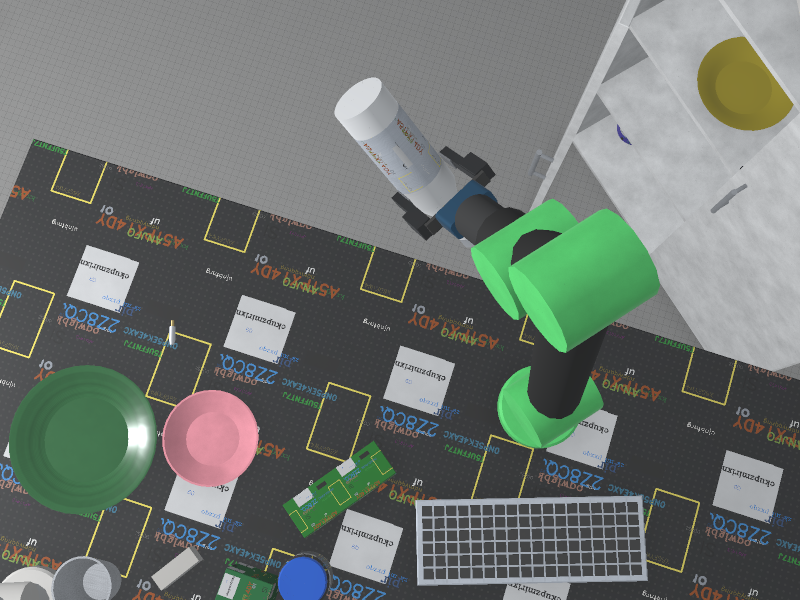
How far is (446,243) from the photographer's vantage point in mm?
2473

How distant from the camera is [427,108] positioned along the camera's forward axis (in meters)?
2.54

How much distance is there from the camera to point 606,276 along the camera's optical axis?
91.6cm

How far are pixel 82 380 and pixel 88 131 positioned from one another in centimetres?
113.7

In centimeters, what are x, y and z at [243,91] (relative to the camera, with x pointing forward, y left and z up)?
(255.0, 40.6, 54.0)

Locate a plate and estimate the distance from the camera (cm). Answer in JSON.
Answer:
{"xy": [210, 438], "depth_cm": 157.6}

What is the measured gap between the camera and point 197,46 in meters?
2.57

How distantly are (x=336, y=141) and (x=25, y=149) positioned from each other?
0.80 m

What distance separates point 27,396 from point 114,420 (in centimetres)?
14.1

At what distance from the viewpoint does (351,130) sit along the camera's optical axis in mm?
1301

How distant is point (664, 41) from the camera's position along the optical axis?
1.89 metres

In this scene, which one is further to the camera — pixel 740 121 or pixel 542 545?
pixel 740 121

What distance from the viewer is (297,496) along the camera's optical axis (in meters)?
1.46

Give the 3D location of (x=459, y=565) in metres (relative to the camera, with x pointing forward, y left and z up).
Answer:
(1.529, -0.093, -0.413)

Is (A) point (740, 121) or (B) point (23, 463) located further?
(A) point (740, 121)

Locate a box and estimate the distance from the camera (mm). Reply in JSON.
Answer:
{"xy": [339, 489], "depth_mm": 1464}

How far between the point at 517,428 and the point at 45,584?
76.4cm

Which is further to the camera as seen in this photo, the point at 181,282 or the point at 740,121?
the point at 740,121

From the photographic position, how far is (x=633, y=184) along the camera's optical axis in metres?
2.49
